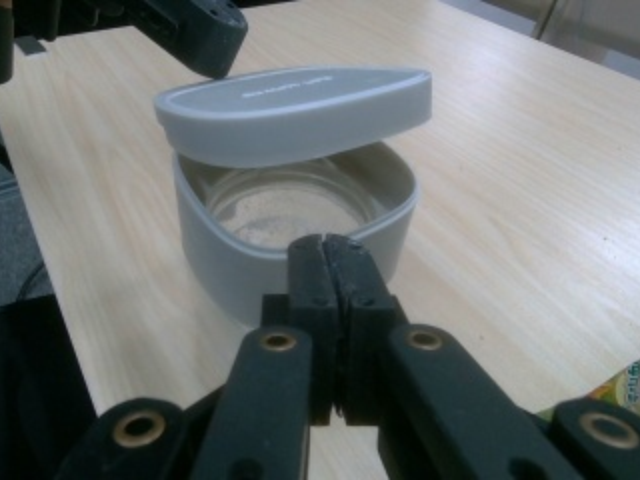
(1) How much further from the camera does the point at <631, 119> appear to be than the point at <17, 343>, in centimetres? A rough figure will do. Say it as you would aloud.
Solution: eleven centimetres
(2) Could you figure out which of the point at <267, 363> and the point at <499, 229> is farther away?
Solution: the point at <499, 229>
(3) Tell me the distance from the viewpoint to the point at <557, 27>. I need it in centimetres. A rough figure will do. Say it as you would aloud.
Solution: one hundred forty-five centimetres
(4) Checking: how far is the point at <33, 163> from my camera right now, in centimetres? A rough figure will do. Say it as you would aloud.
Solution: twenty-nine centimetres
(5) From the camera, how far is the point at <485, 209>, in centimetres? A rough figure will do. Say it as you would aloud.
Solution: thirty-one centimetres
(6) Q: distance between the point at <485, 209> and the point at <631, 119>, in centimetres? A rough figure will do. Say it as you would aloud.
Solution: twenty-three centimetres
